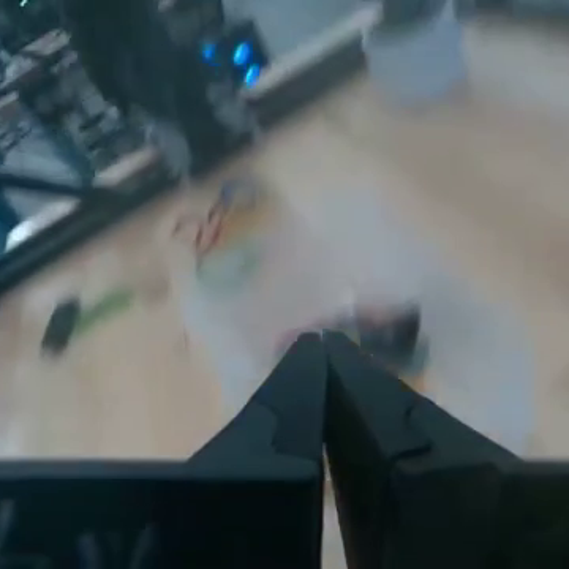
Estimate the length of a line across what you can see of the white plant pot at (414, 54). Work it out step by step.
True size: about 9.3 cm
Edges: (371, 73), (460, 46)
Size in the image = sqrt((460 - 371)^2 + (73 - 46)^2) = 93 px
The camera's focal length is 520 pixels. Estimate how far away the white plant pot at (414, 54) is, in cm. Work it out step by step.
Depth = focal length * true size / size in the image = 520 * 9.3 / 93 = 52.0 cm
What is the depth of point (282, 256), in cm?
46.7
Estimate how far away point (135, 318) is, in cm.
50.0
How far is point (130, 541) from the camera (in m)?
0.04
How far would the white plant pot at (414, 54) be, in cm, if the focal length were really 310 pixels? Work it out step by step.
Depth = focal length * true size / size in the image = 310 * 9.3 / 93 = 31.0 cm
